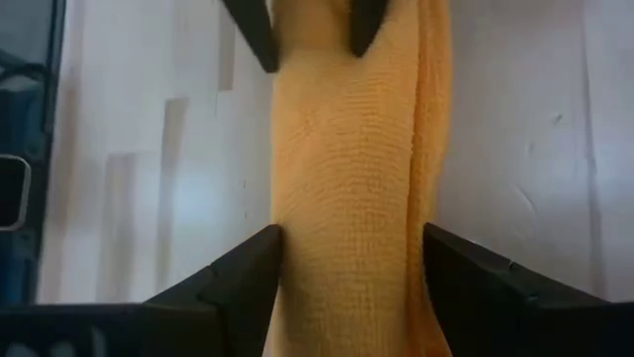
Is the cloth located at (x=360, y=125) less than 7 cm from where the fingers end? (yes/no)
Yes.
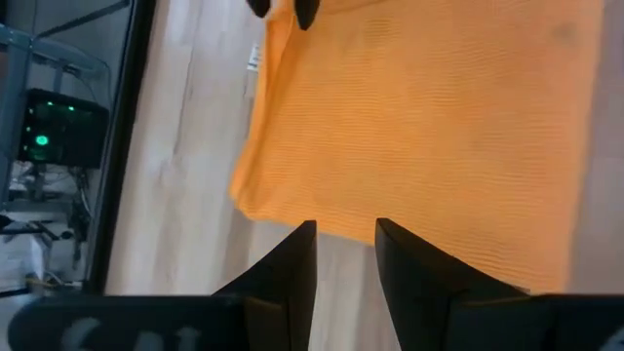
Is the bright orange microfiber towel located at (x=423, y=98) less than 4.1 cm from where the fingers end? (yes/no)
No.
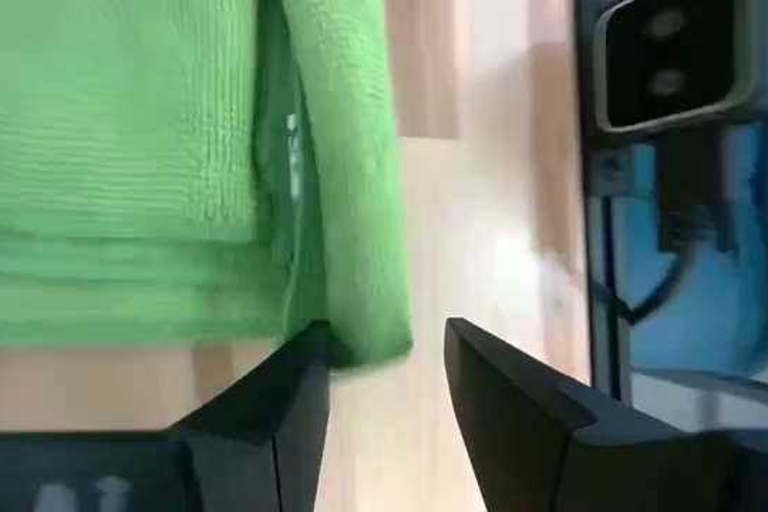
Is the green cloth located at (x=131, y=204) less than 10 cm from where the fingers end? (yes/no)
Yes.
